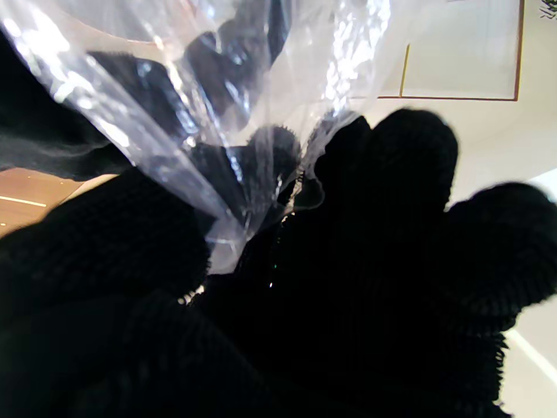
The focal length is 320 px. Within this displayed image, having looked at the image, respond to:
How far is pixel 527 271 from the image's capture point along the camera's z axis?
0.057 m

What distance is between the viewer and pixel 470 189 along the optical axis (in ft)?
1.092

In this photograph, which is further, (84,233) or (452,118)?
(452,118)

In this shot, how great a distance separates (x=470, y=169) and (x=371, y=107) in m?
0.135

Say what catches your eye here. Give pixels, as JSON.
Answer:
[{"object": "clear plastic bag", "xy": [198, 115]}]

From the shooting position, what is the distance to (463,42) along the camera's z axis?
36.2cm

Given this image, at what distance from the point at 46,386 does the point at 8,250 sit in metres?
0.024

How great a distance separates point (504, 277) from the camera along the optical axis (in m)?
0.059

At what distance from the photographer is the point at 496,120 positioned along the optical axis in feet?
1.110

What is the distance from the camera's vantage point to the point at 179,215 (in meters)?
0.071

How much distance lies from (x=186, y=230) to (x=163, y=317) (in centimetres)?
2.2

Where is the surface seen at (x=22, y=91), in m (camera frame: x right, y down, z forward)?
(-0.064, -0.029, 0.080)

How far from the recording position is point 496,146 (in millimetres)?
333

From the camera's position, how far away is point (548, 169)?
31.0cm

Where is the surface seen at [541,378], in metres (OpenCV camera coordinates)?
(0.231, 0.148, 0.269)

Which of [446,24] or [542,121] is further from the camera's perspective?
[446,24]

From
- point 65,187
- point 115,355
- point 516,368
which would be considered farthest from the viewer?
point 65,187

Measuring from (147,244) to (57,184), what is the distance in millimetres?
717
